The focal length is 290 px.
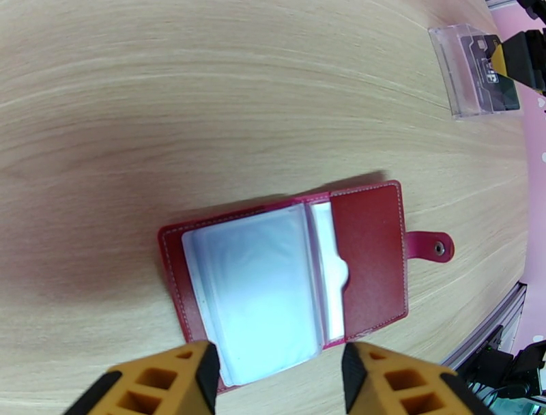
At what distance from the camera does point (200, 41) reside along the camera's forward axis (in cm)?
13.4

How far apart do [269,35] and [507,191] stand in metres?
0.407

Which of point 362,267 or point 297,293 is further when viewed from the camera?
point 362,267

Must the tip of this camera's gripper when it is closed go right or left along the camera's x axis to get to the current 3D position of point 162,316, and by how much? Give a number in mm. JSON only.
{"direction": "left", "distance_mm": 62}

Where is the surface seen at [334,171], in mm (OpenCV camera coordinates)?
(36, -26, 176)

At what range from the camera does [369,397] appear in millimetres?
63

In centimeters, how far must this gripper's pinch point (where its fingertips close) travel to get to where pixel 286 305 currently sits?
6.2

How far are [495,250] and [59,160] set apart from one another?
468 mm

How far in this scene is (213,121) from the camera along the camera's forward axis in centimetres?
14.2

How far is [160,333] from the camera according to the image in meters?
0.134

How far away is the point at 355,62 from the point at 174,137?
0.451ft

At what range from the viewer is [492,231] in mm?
297

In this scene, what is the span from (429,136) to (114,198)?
243mm

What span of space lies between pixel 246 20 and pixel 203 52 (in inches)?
1.46

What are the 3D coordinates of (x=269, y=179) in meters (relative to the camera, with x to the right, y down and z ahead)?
(-0.004, -0.019, 0.157)

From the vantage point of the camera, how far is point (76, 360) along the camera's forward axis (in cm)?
11.2

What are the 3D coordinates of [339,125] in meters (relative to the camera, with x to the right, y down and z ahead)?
(0.041, -0.057, 0.176)

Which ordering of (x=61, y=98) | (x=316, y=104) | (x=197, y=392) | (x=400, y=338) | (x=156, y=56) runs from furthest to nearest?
(x=400, y=338) > (x=316, y=104) > (x=156, y=56) > (x=61, y=98) > (x=197, y=392)

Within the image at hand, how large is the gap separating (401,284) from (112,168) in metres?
0.201

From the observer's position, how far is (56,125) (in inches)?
4.13

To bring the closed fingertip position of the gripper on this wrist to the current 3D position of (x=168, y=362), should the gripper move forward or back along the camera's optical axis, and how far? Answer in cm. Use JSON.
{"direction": "back", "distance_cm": 2.0}

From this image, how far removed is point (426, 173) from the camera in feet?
0.716

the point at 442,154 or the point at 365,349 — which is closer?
the point at 365,349

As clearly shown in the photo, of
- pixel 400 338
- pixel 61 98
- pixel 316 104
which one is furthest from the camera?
pixel 400 338

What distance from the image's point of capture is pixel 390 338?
211mm

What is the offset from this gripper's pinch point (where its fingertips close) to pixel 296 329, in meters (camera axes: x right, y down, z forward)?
(0.009, 0.018, 0.065)
